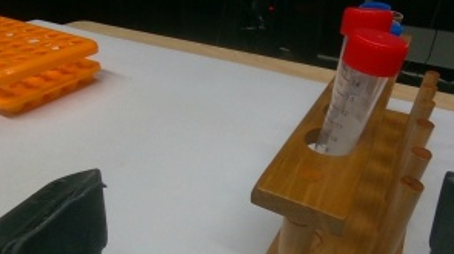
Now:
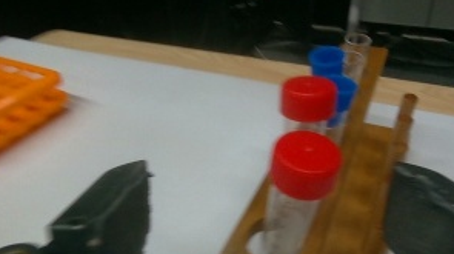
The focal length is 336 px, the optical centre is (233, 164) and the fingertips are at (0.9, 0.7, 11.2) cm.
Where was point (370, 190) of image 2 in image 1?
[390, 157]
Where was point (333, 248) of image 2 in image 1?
[359, 197]
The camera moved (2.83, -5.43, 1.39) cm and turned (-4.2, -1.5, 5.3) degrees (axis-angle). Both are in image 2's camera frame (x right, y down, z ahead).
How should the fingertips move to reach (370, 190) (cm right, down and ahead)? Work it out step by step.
In image 1: (390, 157)
Lens distortion: small
Corrected for the turn = (390, 157) rotated by (4.2, 1.5, -5.3) degrees = (399, 117)
Parallax in y = 117 - 190 = -73 px
Pixels from centre = 117 - 164 = -47 px
Depth = (focal length * move down - pixels from centre * move ahead) / parallax = (336 * (-5.43) - (-47) * 1.39) / (-73) = (-1824.48 - (-65.33)) / (-73) = -1759.15 / (-73) = 24.1 cm
Right of the camera = (x - centre x) * depth / focal length = (370 - 233) * 24.1 / 336 = 9.8 cm
Down from the camera = (y - centre y) * depth / focal length = (190 - 164) * 24.1 / 336 = 1.9 cm
Offset = (right, down, depth) - fingertips = (9.8, 1.9, 24.1) - (0.9, 0.7, 11.2) = (8.9, 1.2, 12.9) cm
Would the fingertips close on that exact spot? no
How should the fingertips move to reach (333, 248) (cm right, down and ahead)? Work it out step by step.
In image 1: (359, 197)
Lens distortion: small
Corrected for the turn = (359, 197) rotated by (4.2, 1.5, -5.3) degrees = (370, 160)
Parallax in y = 160 - 248 = -88 px
Pixels from centre = 160 - 164 = -4 px
Depth = (focal length * move down - pixels from centre * move ahead) / parallax = (336 * (-5.43) - (-4) * 1.39) / (-88) = (-1824.48 - (-5.56)) / (-88) = -1818.92 / (-88) = 20.7 cm
Right of the camera = (x - centre x) * depth / focal length = (333 - 233) * 20.7 / 336 = 6.2 cm
Down from the camera = (y - centre y) * depth / focal length = (248 - 164) * 20.7 / 336 = 5.2 cm
Offset = (right, down, depth) - fingertips = (6.2, 5.2, 20.7) - (0.9, 0.7, 11.2) = (5.3, 4.5, 9.5) cm
Would the fingertips close on that exact spot? no
